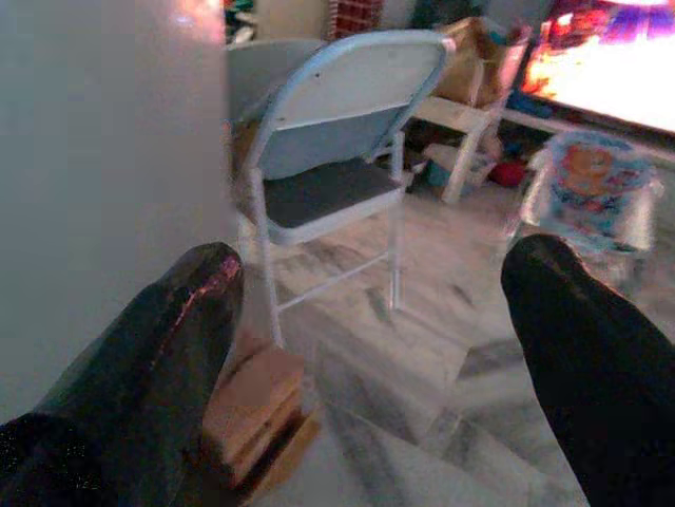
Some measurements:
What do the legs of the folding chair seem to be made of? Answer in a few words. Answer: Painted metal tubing
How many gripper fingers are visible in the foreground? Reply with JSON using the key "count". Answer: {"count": 2}
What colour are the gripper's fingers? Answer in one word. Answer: Black
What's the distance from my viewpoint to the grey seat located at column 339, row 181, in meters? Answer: 0.958 m
